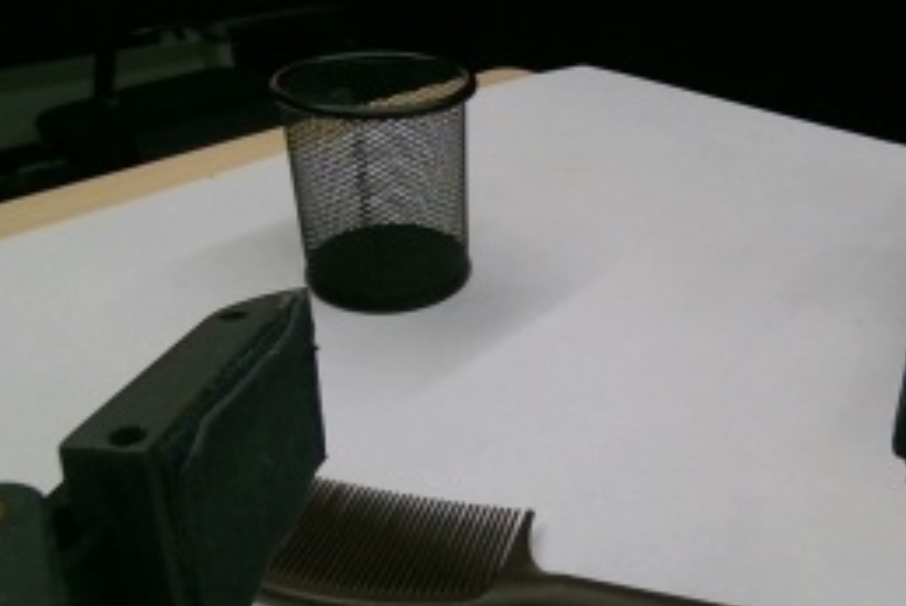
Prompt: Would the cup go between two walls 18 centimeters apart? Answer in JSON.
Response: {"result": true}

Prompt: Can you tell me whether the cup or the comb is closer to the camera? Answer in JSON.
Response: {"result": "comb"}

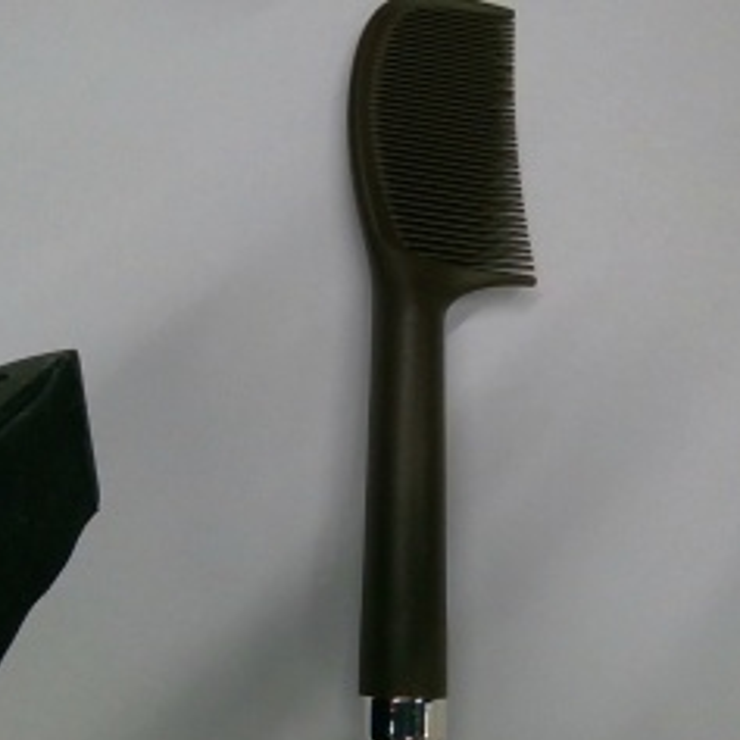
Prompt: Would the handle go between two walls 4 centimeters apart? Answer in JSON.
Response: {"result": true}

